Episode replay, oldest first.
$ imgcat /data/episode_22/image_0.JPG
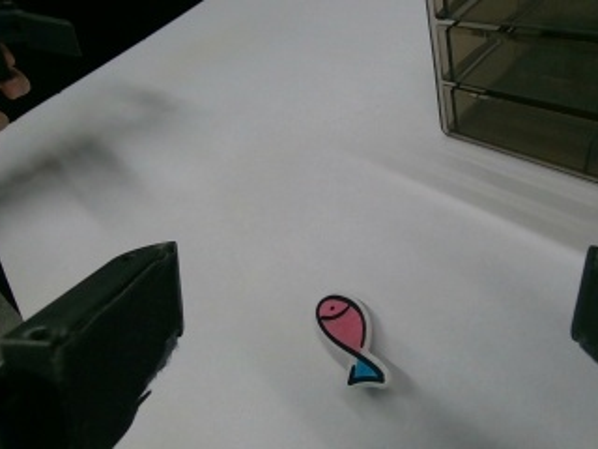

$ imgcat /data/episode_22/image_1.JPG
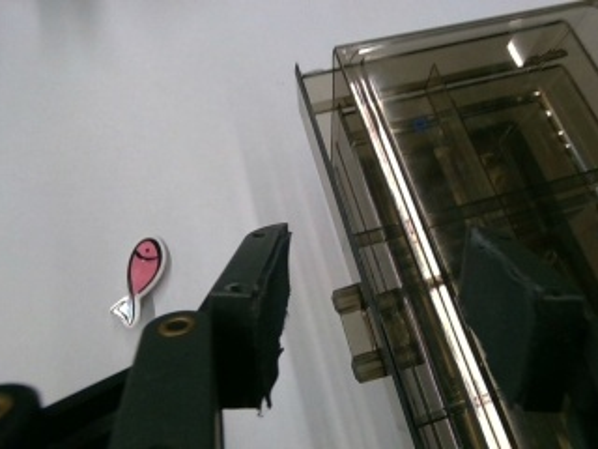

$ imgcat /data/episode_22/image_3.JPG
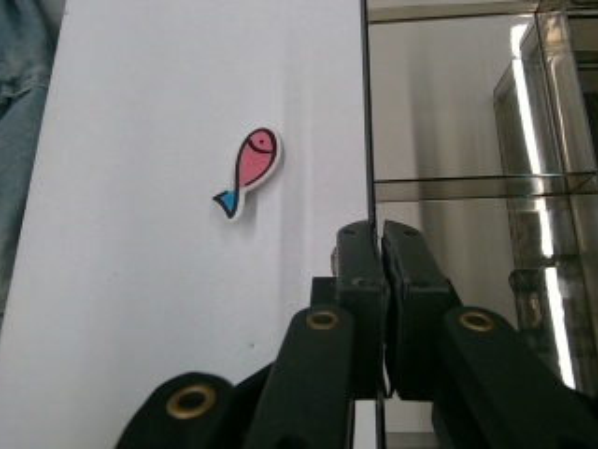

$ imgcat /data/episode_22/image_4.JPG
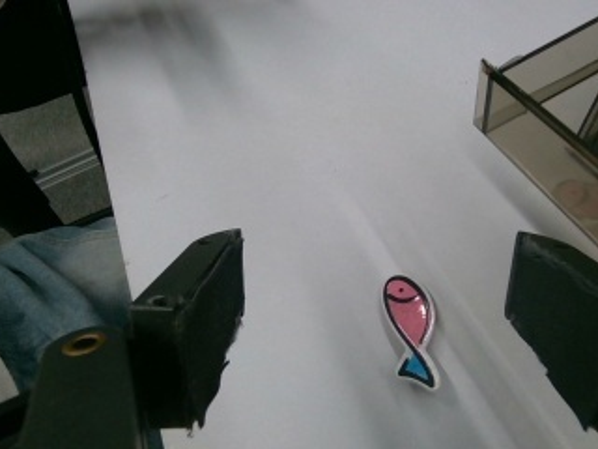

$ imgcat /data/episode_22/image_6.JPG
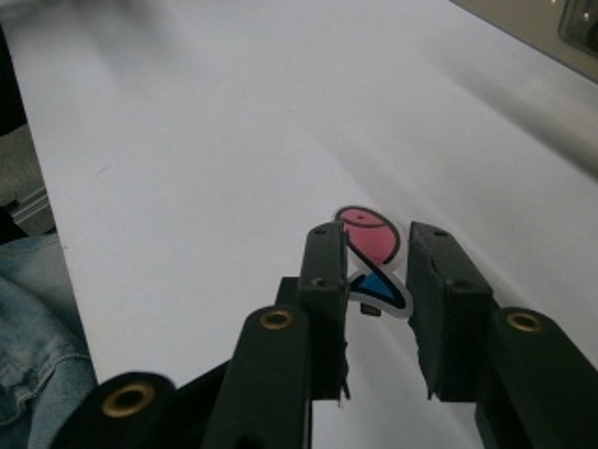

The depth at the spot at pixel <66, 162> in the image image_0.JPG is 0.401 meters.
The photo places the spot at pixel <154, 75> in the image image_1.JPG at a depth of 0.310 meters.
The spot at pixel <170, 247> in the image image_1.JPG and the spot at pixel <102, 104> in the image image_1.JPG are 0.128 meters apart.
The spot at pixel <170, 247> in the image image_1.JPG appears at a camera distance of 0.259 meters.
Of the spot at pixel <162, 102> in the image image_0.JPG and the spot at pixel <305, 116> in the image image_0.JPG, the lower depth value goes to the spot at pixel <305, 116> in the image image_0.JPG.
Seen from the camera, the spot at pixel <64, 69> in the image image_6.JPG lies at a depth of 0.298 meters.
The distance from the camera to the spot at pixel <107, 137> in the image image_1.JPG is 0.293 meters.
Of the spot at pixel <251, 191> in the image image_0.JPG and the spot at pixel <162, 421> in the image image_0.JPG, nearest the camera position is the spot at pixel <162, 421> in the image image_0.JPG.
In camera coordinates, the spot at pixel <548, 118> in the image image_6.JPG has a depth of 0.162 meters.
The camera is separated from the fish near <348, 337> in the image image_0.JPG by 0.173 meters.
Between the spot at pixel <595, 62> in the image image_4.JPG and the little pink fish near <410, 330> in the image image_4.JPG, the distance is 0.129 meters.
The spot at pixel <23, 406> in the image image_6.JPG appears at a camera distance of 0.272 meters.
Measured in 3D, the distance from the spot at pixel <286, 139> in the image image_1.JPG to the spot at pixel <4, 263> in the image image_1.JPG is 0.192 meters.
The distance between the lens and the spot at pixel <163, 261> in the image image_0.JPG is 0.082 meters.
